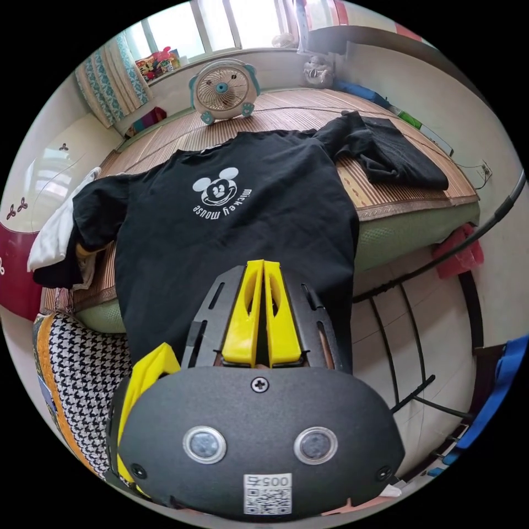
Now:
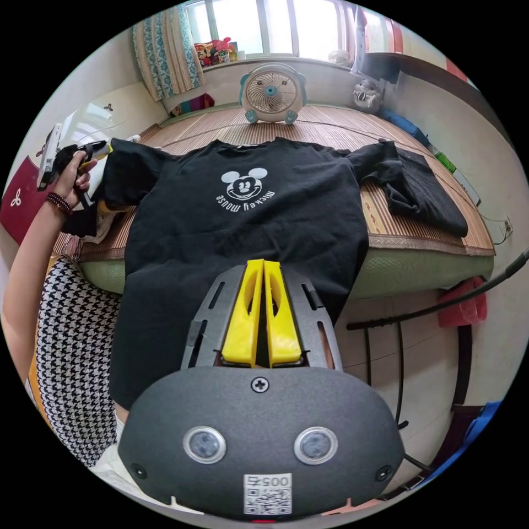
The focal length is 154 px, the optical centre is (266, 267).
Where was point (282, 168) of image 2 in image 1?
[252, 162]
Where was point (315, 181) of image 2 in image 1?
[289, 168]
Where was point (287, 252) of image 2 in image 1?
[281, 246]
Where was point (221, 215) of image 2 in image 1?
[203, 226]
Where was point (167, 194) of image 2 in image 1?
[142, 218]
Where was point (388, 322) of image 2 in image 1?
[390, 286]
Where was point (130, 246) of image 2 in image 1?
[119, 282]
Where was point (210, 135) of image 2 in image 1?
[169, 147]
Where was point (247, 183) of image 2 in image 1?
[221, 186]
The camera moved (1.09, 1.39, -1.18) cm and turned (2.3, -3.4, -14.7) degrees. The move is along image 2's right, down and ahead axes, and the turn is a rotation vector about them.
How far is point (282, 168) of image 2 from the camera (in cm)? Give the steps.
In image 1: (252, 162)
Lens distortion: too large to triangulate
Depth by eye: about 42.3 cm
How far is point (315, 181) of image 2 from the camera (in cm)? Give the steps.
In image 1: (289, 168)
Lens distortion: too large to triangulate
Depth by eye: about 36.6 cm
